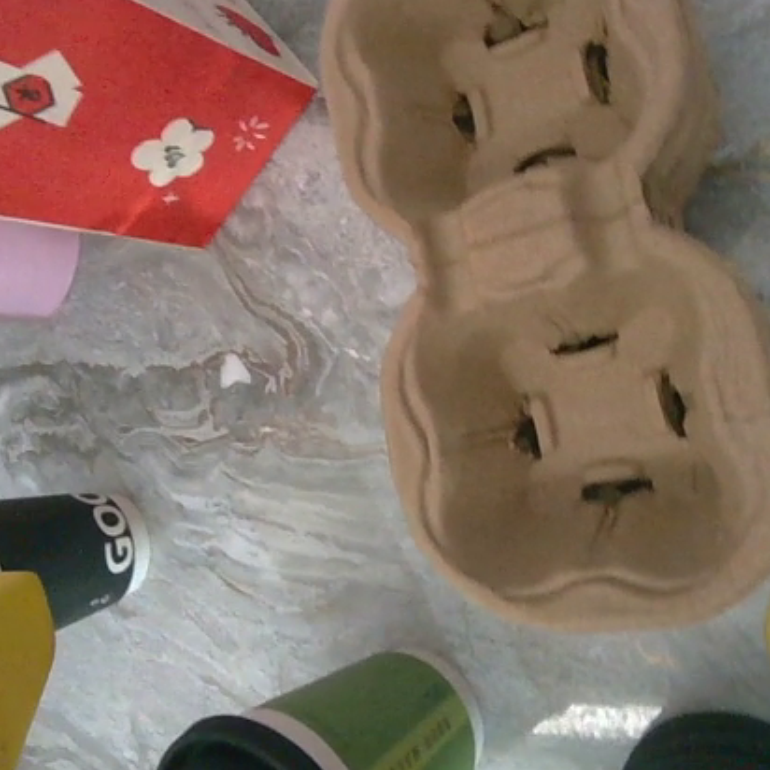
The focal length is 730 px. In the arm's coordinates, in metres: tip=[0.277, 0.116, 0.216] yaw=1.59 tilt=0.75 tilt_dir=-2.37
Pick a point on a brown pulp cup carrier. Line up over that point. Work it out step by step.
Brown pulp cup carrier: at (597, 442)
Going straight down, the gripper lands at: (677, 471)
Gap right in the image ≈ -0.025 m
Gap up in the image ≈ 0.008 m
Image right, in the arm's axes = (cos(yaw), sin(yaw)) = (cos(1.59), sin(1.59)) = (-0.019, 1.000)
Image up, in the arm's axes = (-sin(yaw), cos(yaw)) = (-1.000, -0.019)
Move = gap right * image right + gap up * image up = -0.025 * (-0.019, 1.000) + 0.008 * (-1.000, -0.019) = (-0.008, -0.025) m
New position = tip + move = (0.277, 0.116) + (-0.008, -0.025) = (0.269, 0.091) m
Distance to move = sqrt((-0.008)^2 + (-0.025)^2) = 0.026 m
Already lined up (within 0.02 m)? 0.026 >= 0.02, so no
